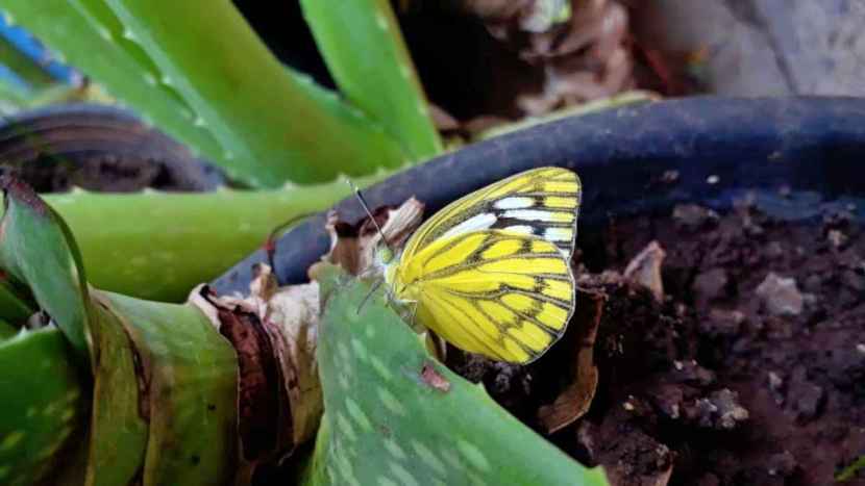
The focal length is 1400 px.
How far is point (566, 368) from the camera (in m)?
0.222
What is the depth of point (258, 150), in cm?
30.6
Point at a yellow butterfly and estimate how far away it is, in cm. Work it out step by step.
Pixel: (495, 265)
Edges: (424, 326), (578, 190)
Size in pixels = √((578 − 424)² + (326 − 190)²) = 205 px
Real size ≈ 3.1 cm
Distance from the camera = focal length × real size / size in pixels = 1400 × 3.1 / 205 = 21.2 cm
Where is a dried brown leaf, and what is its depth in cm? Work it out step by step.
Pixel: (577, 365)
Edges: (560, 429), (593, 292)
Size in pixels = √((593 − 560)² + (429 − 292)²) = 141 px
Real size ≈ 2.2 cm
Distance from the camera = focal length × real size / size in pixels = 1400 × 2.2 / 141 = 21.8 cm
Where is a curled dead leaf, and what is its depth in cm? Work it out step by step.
Pixel: (291, 336)
Edges: (243, 453), (412, 199)
Size in pixels = √((412 − 243)² + (453 − 199)²) = 305 px
Real size ≈ 5.0 cm
Distance from the camera = focal length × real size / size in pixels = 1400 × 5.0 / 305 = 23.0 cm
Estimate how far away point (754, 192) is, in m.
0.268
